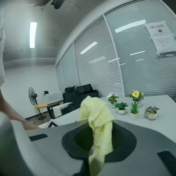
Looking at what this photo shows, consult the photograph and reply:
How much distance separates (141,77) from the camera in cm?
55.9

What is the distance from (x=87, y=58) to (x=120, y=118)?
1257 millimetres

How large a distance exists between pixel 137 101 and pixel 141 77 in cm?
42.8

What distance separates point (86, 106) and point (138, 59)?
2.864ft

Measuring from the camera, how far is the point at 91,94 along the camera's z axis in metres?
1.088

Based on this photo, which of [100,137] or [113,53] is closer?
[100,137]

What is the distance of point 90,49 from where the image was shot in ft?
3.679

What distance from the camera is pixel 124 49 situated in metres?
0.650

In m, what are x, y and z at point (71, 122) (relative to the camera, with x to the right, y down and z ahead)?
(-0.146, 0.283, 0.452)

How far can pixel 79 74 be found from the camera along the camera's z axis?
5.102 feet

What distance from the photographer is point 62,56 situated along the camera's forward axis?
2327 millimetres

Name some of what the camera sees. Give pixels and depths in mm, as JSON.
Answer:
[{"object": "cloth", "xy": [95, 126], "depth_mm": 81}]

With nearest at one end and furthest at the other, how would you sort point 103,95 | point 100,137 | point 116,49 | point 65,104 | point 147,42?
point 100,137, point 147,42, point 116,49, point 103,95, point 65,104

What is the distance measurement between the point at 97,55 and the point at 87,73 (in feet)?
1.478

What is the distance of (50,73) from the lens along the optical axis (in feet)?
10.577

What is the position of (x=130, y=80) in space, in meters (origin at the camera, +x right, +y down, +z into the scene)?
(0.582, -0.110, 0.673)

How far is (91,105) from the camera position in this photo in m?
0.101

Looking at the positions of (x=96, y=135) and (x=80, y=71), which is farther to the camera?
(x=80, y=71)
